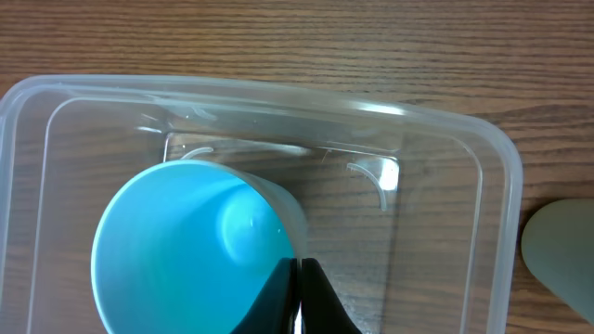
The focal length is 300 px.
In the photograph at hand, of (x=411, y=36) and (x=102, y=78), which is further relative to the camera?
(x=411, y=36)

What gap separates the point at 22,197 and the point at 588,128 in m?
0.386

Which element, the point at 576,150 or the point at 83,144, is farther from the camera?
the point at 83,144

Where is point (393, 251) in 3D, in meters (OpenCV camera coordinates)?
(0.065, 0.056, 0.197)

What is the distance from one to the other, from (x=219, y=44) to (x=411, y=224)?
0.575 feet

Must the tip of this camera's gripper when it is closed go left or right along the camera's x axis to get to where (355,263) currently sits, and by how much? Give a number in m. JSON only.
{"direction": "right", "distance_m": 0.040}

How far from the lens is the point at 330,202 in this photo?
7.85 inches

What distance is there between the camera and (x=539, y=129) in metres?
0.187

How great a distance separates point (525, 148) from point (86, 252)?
306mm

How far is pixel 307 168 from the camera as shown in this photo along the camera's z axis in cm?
20.0

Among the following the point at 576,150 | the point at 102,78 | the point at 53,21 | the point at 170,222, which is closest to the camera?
the point at 102,78

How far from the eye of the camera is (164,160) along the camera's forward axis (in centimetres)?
20.7

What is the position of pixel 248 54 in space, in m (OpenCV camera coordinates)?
(-0.031, -0.075, 0.202)

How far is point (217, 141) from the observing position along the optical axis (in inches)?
7.97

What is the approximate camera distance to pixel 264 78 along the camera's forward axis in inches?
7.93

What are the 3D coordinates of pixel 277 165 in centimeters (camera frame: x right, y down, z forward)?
(-1.2, 0.0, 20.1)

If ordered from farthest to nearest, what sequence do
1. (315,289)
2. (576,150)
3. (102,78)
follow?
(576,150) → (102,78) → (315,289)

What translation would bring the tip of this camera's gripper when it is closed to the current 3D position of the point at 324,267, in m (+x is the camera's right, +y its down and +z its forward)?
(0.020, 0.033, 0.106)

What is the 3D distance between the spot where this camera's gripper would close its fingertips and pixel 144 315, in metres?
0.066

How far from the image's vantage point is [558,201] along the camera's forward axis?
7.14 inches

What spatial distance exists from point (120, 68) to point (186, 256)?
0.147m

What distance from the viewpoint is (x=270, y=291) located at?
70mm

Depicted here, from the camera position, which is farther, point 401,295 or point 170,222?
point 401,295

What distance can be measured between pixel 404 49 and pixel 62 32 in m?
0.238

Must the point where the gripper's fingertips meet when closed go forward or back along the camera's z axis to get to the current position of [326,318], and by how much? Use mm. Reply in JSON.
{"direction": "back", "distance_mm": 36}

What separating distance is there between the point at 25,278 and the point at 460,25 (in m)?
0.350

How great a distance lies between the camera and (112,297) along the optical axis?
0.355 ft
